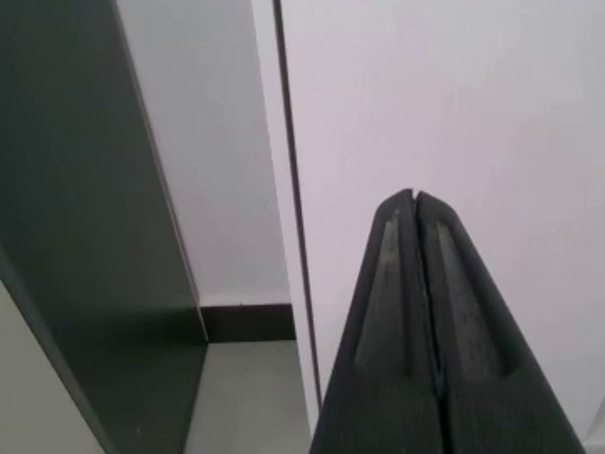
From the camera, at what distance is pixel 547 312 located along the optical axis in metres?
0.38

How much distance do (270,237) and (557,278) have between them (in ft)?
1.35

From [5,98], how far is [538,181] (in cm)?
33.7

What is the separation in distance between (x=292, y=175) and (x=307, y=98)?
0.05 m

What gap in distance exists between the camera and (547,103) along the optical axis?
279mm

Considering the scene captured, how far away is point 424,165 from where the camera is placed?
307mm

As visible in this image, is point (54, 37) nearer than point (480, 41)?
No

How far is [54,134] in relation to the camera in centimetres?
43.6

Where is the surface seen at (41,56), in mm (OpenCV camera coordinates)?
(-184, -122, 420)

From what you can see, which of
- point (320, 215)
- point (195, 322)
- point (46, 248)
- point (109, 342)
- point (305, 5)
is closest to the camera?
point (305, 5)

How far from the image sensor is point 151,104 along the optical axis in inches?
23.85

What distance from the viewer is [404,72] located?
0.895ft

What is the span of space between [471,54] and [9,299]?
334mm

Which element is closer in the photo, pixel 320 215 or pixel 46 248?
pixel 320 215

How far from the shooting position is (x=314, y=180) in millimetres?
315

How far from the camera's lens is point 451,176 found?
0.31 meters

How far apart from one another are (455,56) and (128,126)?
0.38 m

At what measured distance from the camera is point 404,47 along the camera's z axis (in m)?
0.26

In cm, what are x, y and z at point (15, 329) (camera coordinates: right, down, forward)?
(-20.0, 7.2, 41.5)

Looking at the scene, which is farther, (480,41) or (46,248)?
(46,248)

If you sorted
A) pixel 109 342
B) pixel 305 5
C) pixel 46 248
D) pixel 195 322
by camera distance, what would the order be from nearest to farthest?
pixel 305 5
pixel 46 248
pixel 109 342
pixel 195 322

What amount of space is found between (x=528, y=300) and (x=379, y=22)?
0.23 m

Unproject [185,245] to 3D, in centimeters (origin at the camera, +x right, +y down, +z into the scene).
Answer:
(-14.7, 2.4, 72.8)
